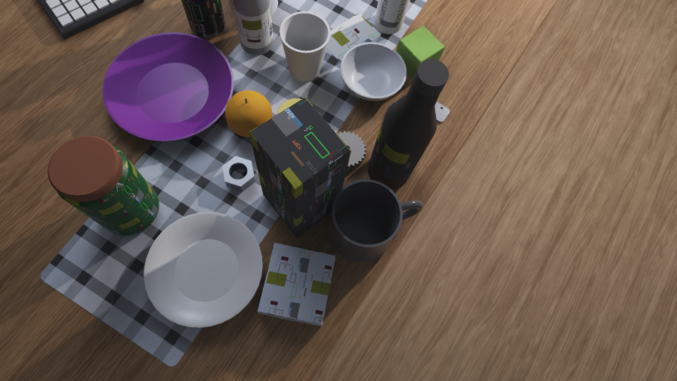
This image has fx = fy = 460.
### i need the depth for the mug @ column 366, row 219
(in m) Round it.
0.61 metres

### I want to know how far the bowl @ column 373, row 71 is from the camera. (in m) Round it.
0.69 metres

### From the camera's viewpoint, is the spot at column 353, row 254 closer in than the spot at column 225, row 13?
yes

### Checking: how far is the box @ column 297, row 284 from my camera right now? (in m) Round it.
0.55 metres

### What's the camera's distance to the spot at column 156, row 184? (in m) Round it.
0.61 metres

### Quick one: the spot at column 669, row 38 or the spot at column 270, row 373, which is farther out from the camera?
the spot at column 669, row 38

